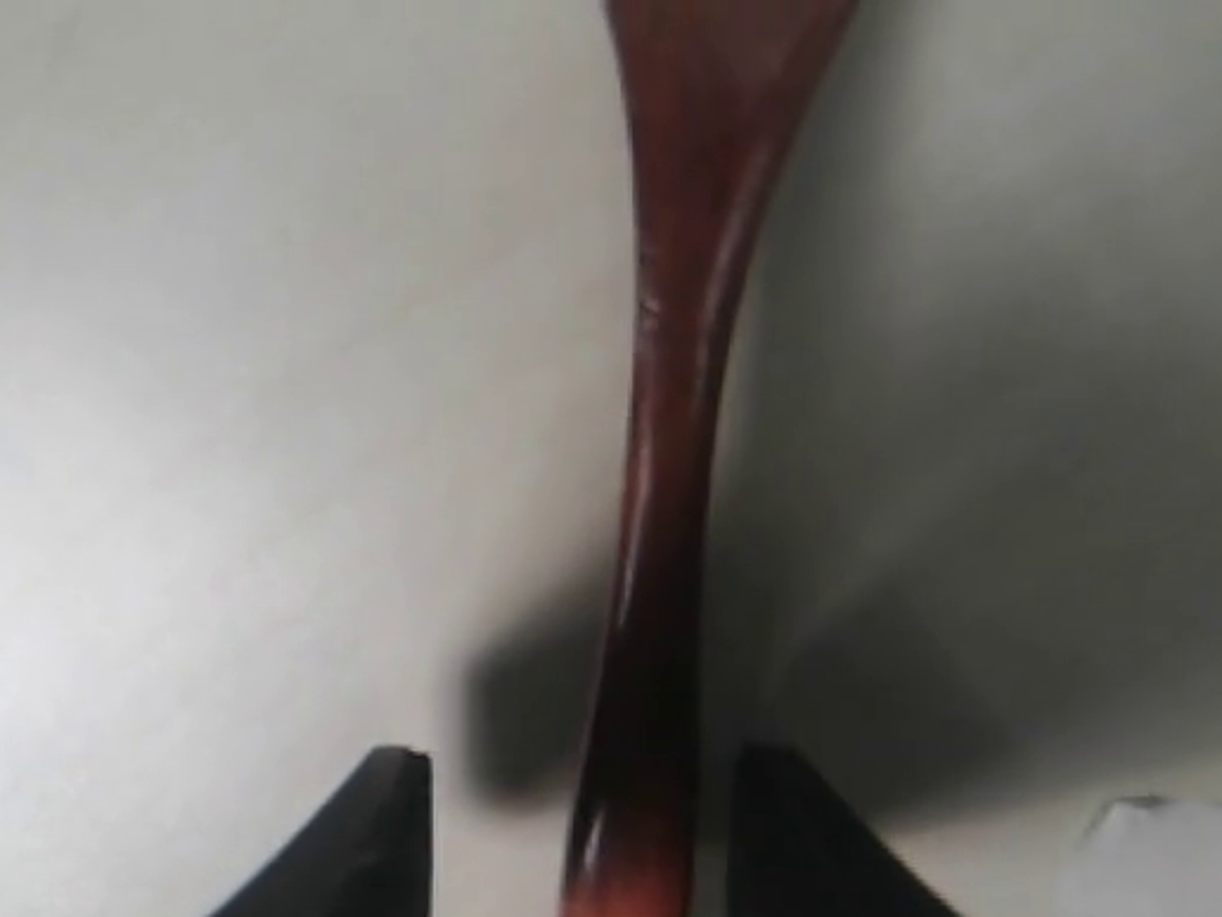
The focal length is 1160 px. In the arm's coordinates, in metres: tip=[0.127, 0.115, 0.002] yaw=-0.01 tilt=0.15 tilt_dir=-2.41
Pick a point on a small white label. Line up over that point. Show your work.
Small white label: pixel (1154, 894)
Going straight down, the gripper lands at: (586, 830)
Gap right in the image ≈ 0.062 m
Gap up in the image ≈ -0.010 m
Image right, in the arm's axes = (cos(yaw), sin(yaw)) = (cos(-0.01), sin(-0.01)) = (1.000, -0.010)
Image up, in the arm's axes = (-sin(yaw), cos(yaw)) = (0.010, 1.000)
Move = gap right · image right + gap up · image up = 0.062 · (1.000, -0.010) + (-0.010) · (0.010, 1.000) = (0.062, -0.011) m
Target = tip + move = (0.127, 0.115) + (0.062, -0.011) = (0.189, 0.104) m
Distance to move = √(0.062² + (-0.011)²) = 0.063 m
Already lined up (within 0.02 m)? 0.063 ≥ 0.02, so no
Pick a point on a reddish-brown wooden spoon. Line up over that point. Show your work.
Reddish-brown wooden spoon: pixel (718, 72)
Going straight down, the gripper lands at: (586, 830)
Gap right in the image ≈ 0.008 m
Gap up in the image ≈ 0.073 m
Image right, in the arm's axes = (cos(yaw), sin(yaw)) = (cos(-0.01), sin(-0.01)) = (1.000, -0.010)
Image up, in the arm's axes = (-sin(yaw), cos(yaw)) = (0.010, 1.000)
Move = gap right · image right + gap up · image up = 0.008 · (1.000, -0.010) + 0.073 · (0.010, 1.000) = (0.009, 0.073) m
Target = tip + move = (0.127, 0.115) + (0.009, 0.073) = (0.136, 0.188) m
Distance to move = √(0.009² + 0.073²) = 0.074 m
Already lined up (within 0.02 m)? 0.074 ≥ 0.02, so no
